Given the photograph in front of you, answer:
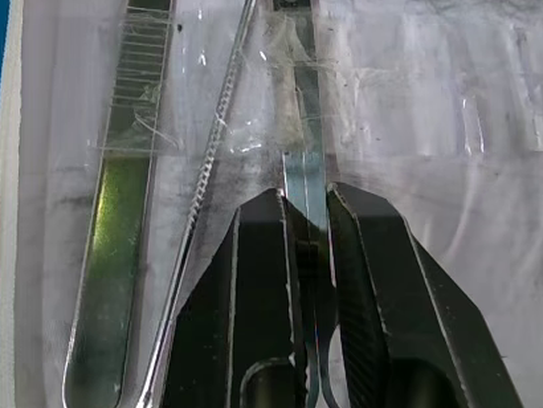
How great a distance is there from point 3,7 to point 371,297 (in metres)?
0.10

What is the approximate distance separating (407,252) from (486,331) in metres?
0.01

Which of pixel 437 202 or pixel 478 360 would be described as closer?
pixel 478 360

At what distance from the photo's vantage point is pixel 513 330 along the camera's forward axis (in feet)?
0.40

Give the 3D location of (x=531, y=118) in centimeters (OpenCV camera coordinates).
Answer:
(6.2, -2.0, 12.2)

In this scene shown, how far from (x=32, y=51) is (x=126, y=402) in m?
0.08

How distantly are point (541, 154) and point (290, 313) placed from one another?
0.09 meters

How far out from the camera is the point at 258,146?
0.12m

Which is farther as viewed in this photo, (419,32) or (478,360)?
(419,32)

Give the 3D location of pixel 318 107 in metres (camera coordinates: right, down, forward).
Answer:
(0.011, -0.022, 0.119)

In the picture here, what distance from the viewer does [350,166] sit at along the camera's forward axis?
0.12 m

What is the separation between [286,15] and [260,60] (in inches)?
0.51

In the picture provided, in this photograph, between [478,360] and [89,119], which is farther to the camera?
[89,119]

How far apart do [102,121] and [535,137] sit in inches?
3.97

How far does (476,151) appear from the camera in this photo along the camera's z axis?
12.2 cm

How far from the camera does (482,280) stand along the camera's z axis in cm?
12.3

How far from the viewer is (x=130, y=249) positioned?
0.11m

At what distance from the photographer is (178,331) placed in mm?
66

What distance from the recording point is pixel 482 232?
12.2cm

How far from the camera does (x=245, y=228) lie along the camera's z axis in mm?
85

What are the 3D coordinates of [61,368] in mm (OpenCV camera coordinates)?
(-45, 35, 110)
